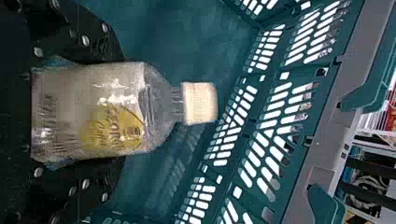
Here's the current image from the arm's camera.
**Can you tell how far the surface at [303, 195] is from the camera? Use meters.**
I'd say 0.19 m.

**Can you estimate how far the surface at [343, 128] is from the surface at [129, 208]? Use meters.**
approx 0.33 m

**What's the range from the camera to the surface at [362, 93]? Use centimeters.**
Somewhere near 18 cm.

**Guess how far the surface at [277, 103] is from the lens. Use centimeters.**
Roughly 27 cm from the viewpoint.

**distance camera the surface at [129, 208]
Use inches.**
Somewhere near 13 in.

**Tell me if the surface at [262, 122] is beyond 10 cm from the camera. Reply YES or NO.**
YES.

